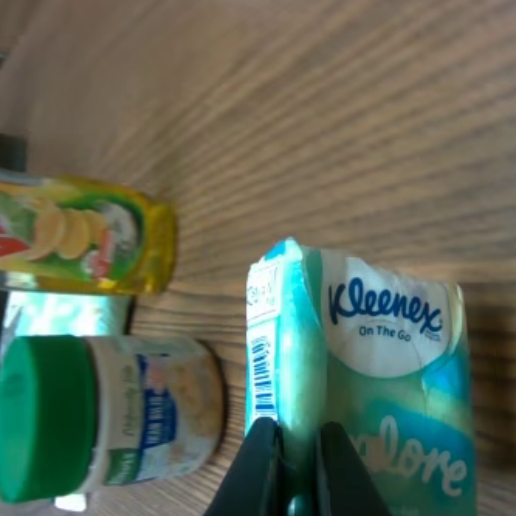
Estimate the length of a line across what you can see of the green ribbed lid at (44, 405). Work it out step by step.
Real span ≈ 6.1 cm
Edge pixels: (44, 337), (44, 498)
Span in pixels = 498 - 337 = 161 px
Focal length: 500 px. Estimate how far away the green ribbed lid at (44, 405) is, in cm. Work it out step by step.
Distance from the camera = focal length × real span / span in pixels = 500 × 6.1 / 161 = 18.9 cm
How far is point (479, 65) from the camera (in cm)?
16.2
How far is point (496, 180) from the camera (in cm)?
15.3
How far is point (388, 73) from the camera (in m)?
0.190
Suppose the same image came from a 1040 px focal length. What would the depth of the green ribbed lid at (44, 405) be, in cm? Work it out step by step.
Distance from the camera = focal length × real span / span in pixels = 1040 × 6.1 / 161 = 39.4 cm
